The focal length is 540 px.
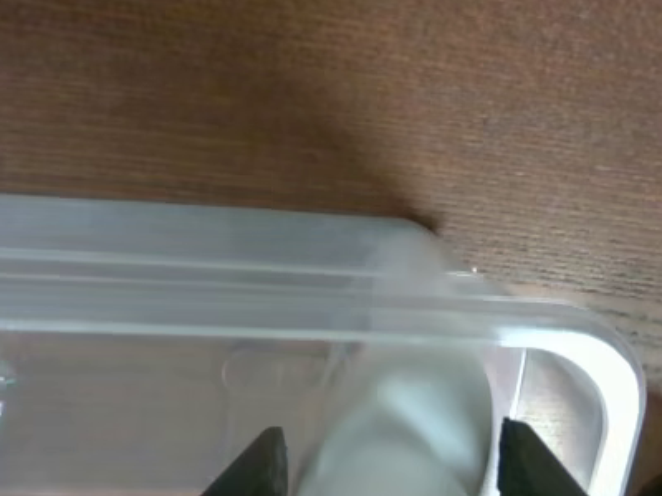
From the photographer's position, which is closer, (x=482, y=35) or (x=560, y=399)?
(x=482, y=35)

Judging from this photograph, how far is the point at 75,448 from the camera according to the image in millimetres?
202

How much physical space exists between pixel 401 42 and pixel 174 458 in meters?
0.169

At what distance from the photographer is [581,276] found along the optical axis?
0.618 feet

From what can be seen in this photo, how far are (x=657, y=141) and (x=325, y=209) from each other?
4.54 inches

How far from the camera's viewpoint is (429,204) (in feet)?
0.586

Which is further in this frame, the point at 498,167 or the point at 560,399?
the point at 560,399

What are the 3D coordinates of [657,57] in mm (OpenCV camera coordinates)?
(106, -62, 166)

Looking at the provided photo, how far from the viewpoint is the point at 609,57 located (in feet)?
0.544

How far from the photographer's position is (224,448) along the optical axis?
205 millimetres

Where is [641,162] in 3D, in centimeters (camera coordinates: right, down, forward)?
(10.7, -2.9, 17.6)

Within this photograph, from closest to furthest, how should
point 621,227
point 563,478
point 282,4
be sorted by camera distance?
point 563,478
point 282,4
point 621,227

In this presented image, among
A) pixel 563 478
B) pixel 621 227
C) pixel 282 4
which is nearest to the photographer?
pixel 563 478

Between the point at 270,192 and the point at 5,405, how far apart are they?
12.1cm

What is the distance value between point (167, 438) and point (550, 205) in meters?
0.162

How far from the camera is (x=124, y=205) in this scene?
175 millimetres

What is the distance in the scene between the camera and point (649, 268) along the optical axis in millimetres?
188

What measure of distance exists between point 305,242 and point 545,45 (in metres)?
0.099

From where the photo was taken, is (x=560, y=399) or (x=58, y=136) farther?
(x=560, y=399)

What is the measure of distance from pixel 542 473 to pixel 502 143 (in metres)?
0.124

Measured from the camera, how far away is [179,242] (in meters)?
0.177

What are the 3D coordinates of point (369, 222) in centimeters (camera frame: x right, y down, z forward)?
(1.3, -0.8, 17.9)

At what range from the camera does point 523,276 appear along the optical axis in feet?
0.615
